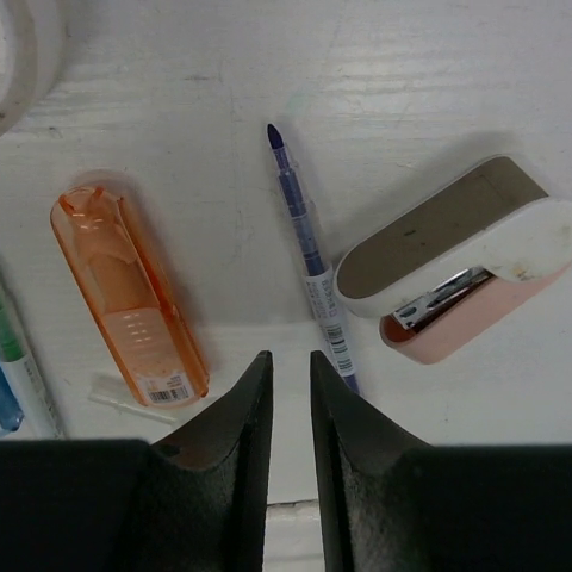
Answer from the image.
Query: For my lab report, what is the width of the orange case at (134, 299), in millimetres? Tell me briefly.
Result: The orange case at (134, 299) measures 25 millimetres across.
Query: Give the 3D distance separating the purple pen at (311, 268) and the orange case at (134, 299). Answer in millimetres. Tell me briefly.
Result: Going straight from the purple pen at (311, 268) to the orange case at (134, 299) covers 53 millimetres.
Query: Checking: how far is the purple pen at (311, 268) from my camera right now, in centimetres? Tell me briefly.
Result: From the viewpoint of this photo, the purple pen at (311, 268) is 14.2 centimetres away.
